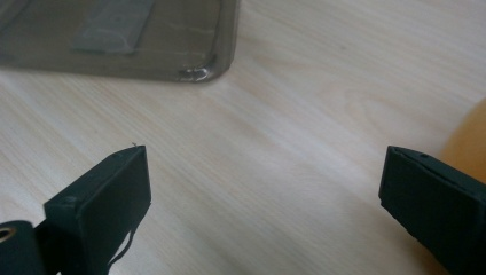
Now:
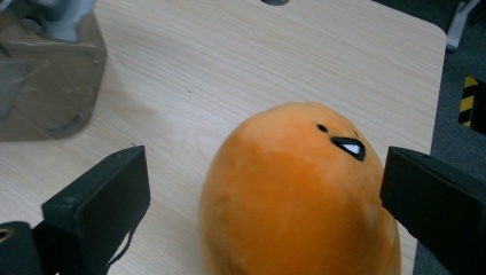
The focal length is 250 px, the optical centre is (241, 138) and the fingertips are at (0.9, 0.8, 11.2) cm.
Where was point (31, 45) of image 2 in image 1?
out of view
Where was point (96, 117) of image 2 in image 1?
[235, 65]
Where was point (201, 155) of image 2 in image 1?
[373, 125]
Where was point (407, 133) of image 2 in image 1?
out of view
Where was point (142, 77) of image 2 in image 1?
[283, 26]
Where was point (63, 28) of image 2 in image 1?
out of view
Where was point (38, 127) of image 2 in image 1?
[168, 68]
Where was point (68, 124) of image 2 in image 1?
[202, 68]
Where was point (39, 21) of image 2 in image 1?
out of view
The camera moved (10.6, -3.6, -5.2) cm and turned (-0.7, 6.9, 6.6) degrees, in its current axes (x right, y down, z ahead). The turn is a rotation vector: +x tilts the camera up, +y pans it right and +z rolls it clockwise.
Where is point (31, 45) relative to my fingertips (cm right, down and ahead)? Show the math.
Same point in image 1: out of view, so can't triangulate
Depth ≈ 14.6 cm
Right of the camera ≈ -12.4 cm
Down from the camera ≈ -5.5 cm
From the fingertips = (right, down, depth) − fingertips = (-12.4, -5.5, 14.6) − (0.9, 0.8, 11.2) = (-13.3, -6.3, 3.4) cm
Would closing now pinch that exact spot? no
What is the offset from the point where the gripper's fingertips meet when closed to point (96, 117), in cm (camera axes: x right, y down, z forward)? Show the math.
Same point in image 1: (235, 65)
Lens distortion: small
With the camera's turn undone = (235, 65) rotated by (0.7, -6.9, -6.6) degrees = (196, 64)
Disparity in x = 196 − 96 = 100 px
Pixels from centre = 196 − 241 = -45 px
Depth = (focal length × move right − pixels from centre × move ahead) / disparity = (250 × 10.6 − (-45) × (-5.2)) / 100 = (2650 − 234) / 100 = 2416 / 100 = 24.2 cm
Right of the camera ≈ -14.2 cm
Down from the camera ≈ -2.0 cm
From the fingertips = (right, down, depth) − fingertips = (-14.2, -2.0, 24.2) − (0.9, 0.8, 11.2) = (-15.1, -2.8, 13.0) cm
Would closing now pinch that exact spot? no
